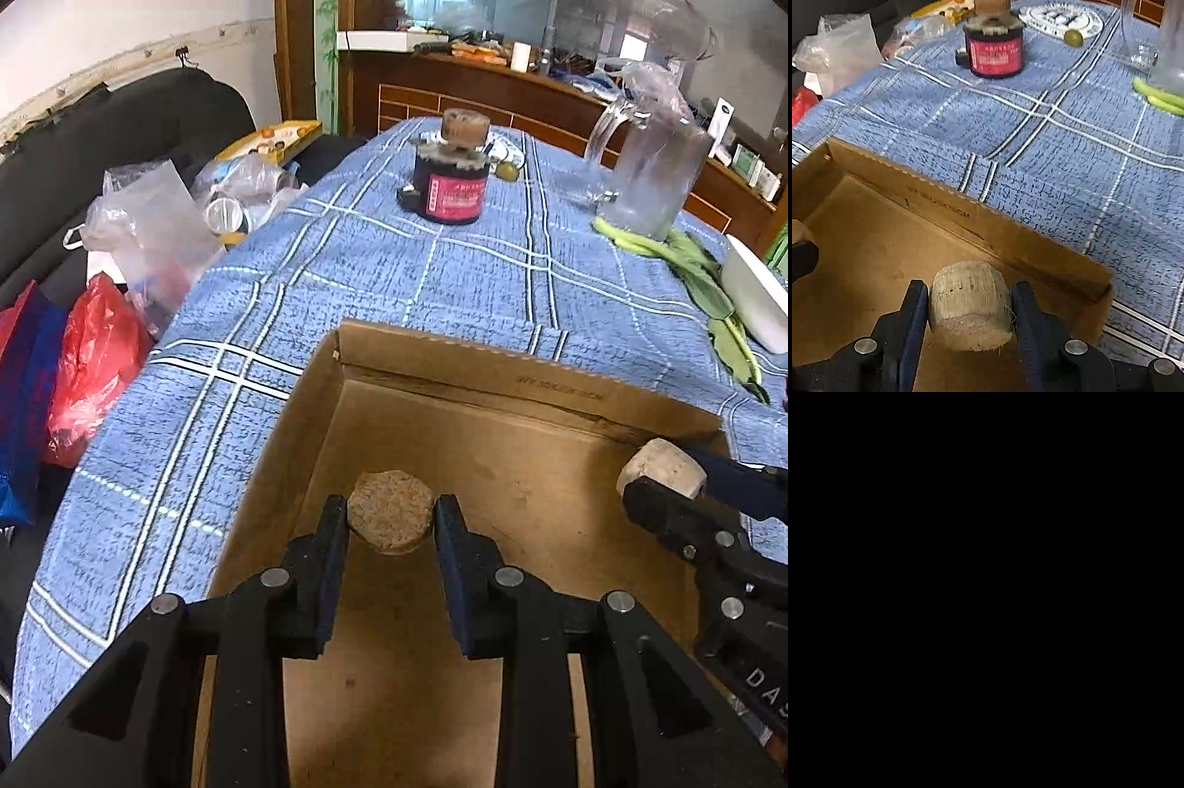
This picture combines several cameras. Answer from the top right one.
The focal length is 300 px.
What's the distance to the pale tan fruit chunk at column 970, row 304 from the camera position (inches)? A rough figure will do. Tell me briefly.
About 4 inches.

Could you tell me whether the pale tan fruit chunk at column 970, row 304 would fit into a gap 0.6 inches wide? Write 1 for yes and 0 for no.
0

